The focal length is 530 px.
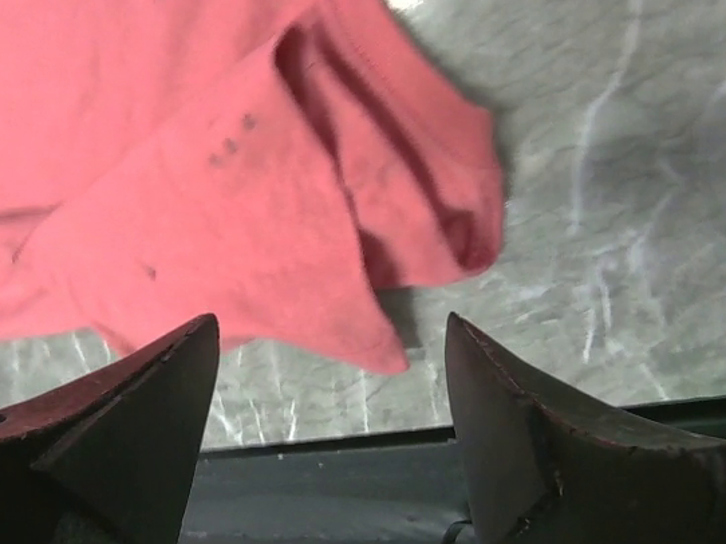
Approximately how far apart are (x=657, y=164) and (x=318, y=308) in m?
0.15

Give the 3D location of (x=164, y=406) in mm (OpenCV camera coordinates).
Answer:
(-40, 27, 106)

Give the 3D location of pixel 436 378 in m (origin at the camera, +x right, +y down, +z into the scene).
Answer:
(0.034, 0.049, 0.245)

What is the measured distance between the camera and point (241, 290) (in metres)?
0.26

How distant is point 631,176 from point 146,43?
0.648 ft

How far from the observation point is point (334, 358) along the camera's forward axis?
0.857 ft

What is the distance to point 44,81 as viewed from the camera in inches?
9.80

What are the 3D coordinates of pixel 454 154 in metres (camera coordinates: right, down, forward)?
(0.033, -0.042, 0.189)

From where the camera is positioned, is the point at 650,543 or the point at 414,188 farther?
the point at 414,188

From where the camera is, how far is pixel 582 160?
179 mm

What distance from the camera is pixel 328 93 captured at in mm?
198

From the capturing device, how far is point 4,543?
6.1 centimetres

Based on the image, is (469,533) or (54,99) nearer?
(54,99)

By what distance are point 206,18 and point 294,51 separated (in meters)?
0.04

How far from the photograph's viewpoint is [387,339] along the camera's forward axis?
235 millimetres

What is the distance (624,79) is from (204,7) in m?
0.15

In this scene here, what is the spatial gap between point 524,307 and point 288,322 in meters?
0.11

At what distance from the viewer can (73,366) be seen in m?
0.36

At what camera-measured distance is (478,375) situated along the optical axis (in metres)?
0.11

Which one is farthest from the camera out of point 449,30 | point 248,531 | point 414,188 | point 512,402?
point 248,531

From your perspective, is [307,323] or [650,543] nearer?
[650,543]

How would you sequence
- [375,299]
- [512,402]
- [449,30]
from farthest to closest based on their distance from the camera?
[375,299] > [449,30] > [512,402]
